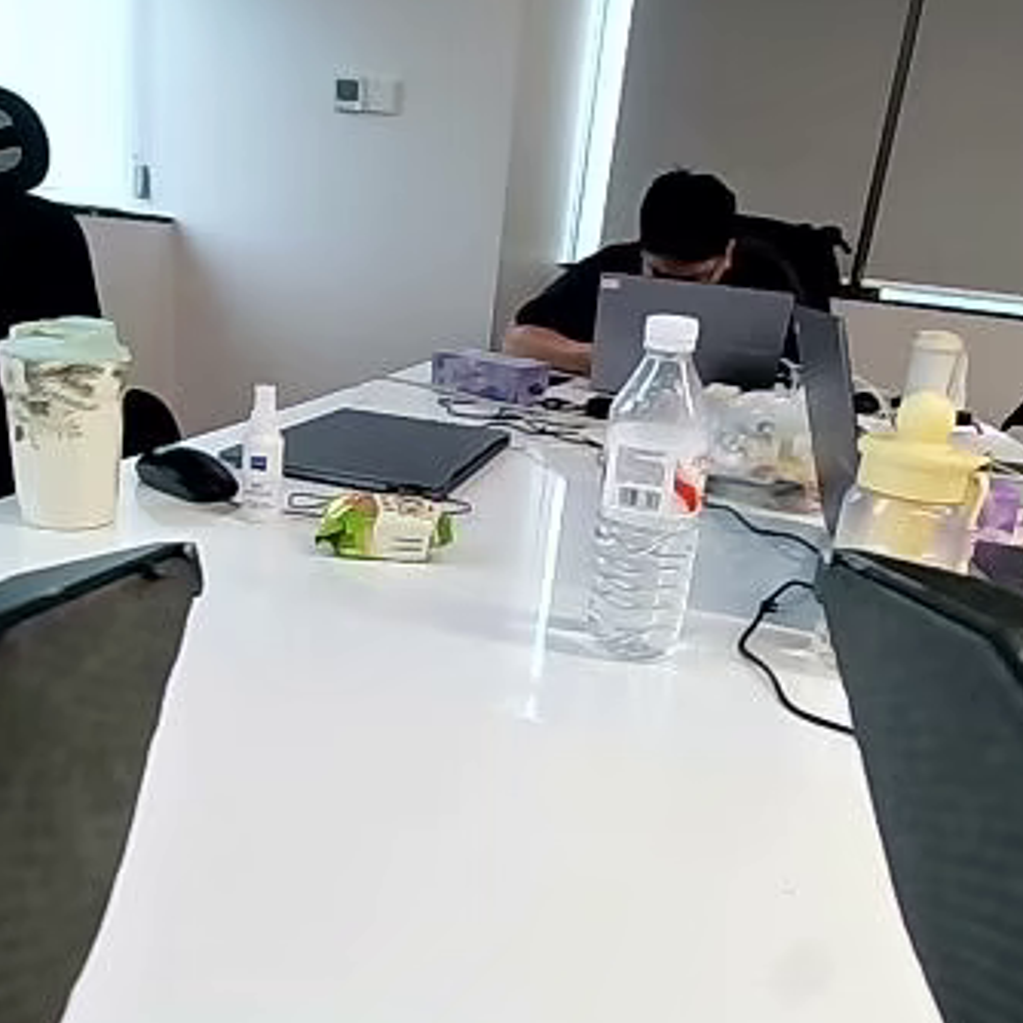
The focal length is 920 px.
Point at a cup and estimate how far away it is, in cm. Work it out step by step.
Pixel: (62, 372)
Edge pixels: (64, 320), (64, 528)
Span in the image = 528 − 320 = 208 px
Physical span ≈ 15.9 cm
Depth = focal length × physical span ÷ span in the image = 920 × 15.9 ÷ 208 = 70.3 cm
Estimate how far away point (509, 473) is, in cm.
108.3
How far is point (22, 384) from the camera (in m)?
0.671
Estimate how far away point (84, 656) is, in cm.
7.6
